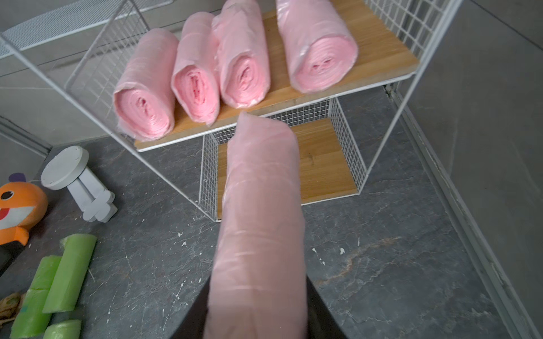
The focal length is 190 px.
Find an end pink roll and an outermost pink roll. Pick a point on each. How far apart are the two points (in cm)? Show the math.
End pink roll: at (195, 79), depth ~ 16.3 cm
Outermost pink roll: at (144, 98), depth ~ 17.7 cm
Offset across the image ~ 5.3 cm
Depth offset = 17.7 - 16.3 = 1.4 cm
Distance = sqrt(offset across the image**2 + depth offset**2) = sqrt(5.3**2 + 1.4**2) = 5.5 cm
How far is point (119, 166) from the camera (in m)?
0.562
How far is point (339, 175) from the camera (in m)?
0.390
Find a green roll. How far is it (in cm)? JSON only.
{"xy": [78, 244], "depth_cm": 41.6}
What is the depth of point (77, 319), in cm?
36.7
